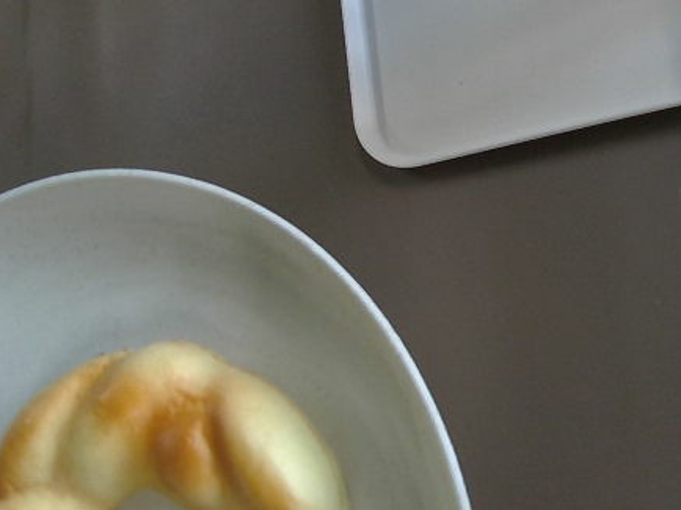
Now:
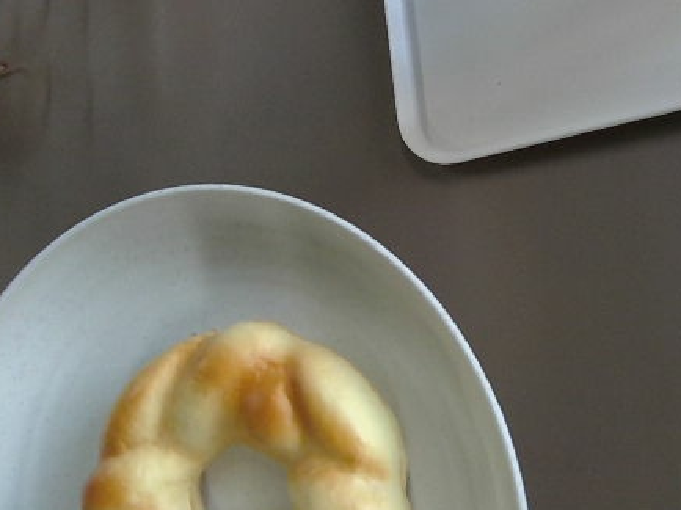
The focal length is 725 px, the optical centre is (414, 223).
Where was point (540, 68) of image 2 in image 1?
[504, 67]
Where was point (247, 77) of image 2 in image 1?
[196, 75]
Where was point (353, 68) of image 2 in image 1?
[309, 66]
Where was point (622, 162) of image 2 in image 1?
[589, 166]
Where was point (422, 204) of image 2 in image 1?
[380, 210]
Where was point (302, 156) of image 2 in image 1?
[253, 158]
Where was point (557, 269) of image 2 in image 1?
[522, 278]
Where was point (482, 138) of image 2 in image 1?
[443, 141]
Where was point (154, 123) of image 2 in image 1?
[97, 123]
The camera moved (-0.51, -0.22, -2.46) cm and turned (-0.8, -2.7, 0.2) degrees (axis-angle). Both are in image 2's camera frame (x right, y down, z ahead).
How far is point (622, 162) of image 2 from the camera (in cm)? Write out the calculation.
Match in image 1: (589, 166)
Lens distortion: small
With the camera's turn undone = (589, 166) rotated by (0.8, 2.7, -0.2) degrees = (626, 154)
Parallax in y = 154 - 162 = -8 px, too small to triangulate
Depth by eye ≈ 39.6 cm
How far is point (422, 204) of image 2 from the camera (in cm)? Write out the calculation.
Match in image 1: (380, 210)
Lens distortion: small
With the camera's turn undone = (380, 210) rotated by (0.8, 2.7, -0.2) degrees = (414, 200)
Parallax in x = 414 - 422 = -8 px, too small to triangulate
Depth by eye ≈ 44.7 cm
